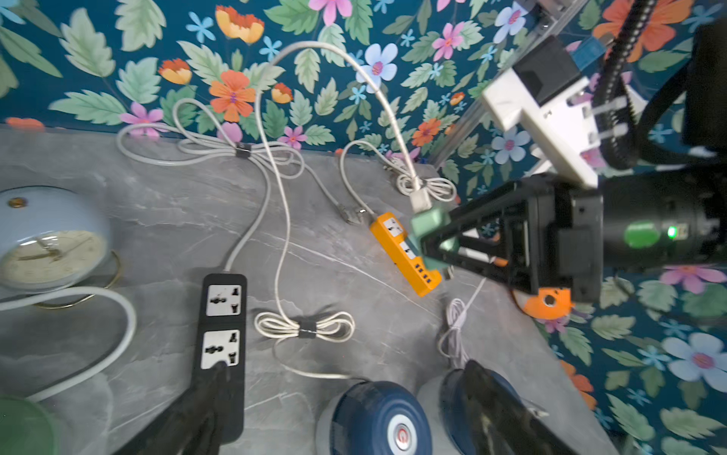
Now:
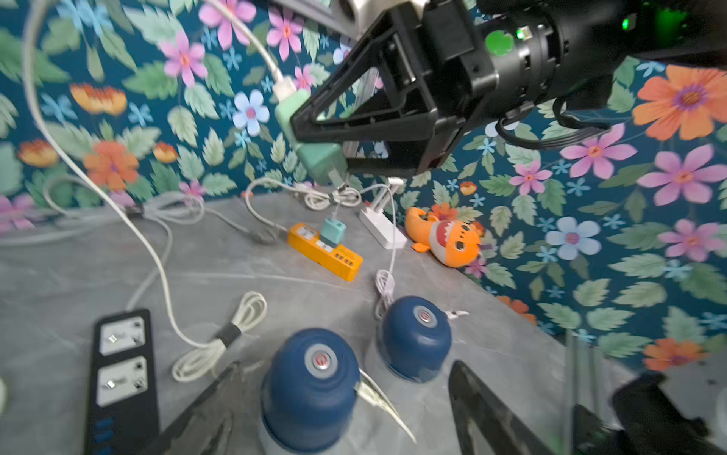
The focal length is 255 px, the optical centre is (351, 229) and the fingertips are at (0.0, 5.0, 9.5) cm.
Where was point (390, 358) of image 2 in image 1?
[452, 427]
